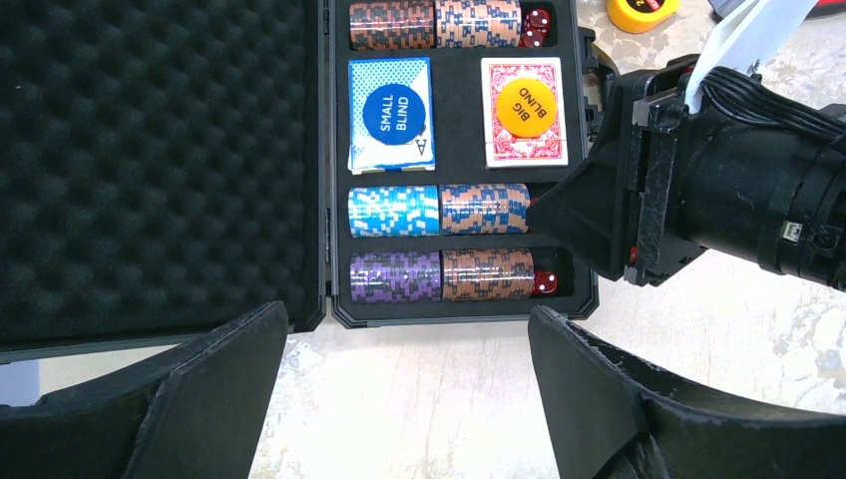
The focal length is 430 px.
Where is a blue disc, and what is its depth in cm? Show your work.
Position in the image: (395, 110)
Edges: (363, 114), (424, 114)
Apparent span = 424 − 363 = 61 px
Real span ≈ 4.7 cm
Distance from the camera = focal length × real span ÷ apparent span = 430 × 4.7 ÷ 61 = 33.1 cm
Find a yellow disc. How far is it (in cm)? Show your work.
Position in the image: (527, 105)
Edges: (496, 107), (556, 107)
Apparent span = 556 − 496 = 60 px
Real span ≈ 4.8 cm
Distance from the camera = focal length × real span ÷ apparent span = 430 × 4.8 ÷ 60 = 34.4 cm
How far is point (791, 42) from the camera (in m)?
0.424
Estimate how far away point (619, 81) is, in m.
0.185
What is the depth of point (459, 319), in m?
0.334
